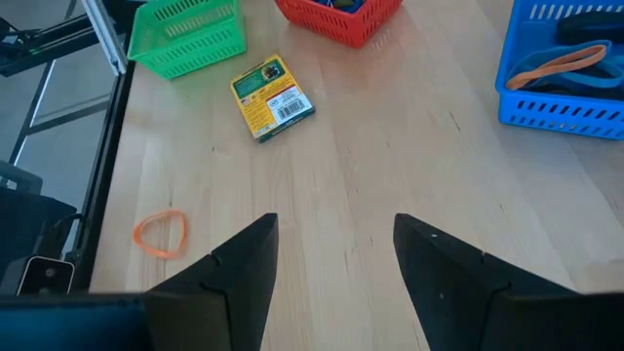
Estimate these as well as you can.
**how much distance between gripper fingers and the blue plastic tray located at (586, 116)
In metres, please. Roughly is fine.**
0.23 m

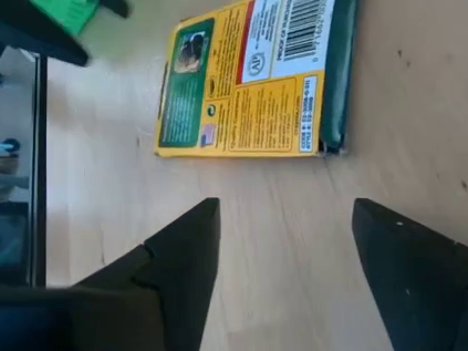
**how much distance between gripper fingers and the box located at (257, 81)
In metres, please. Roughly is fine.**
0.06 m

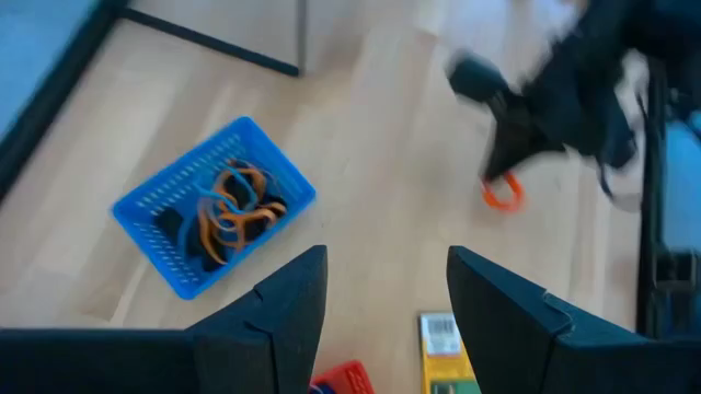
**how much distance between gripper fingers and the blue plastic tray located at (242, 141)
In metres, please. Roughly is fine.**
0.31 m

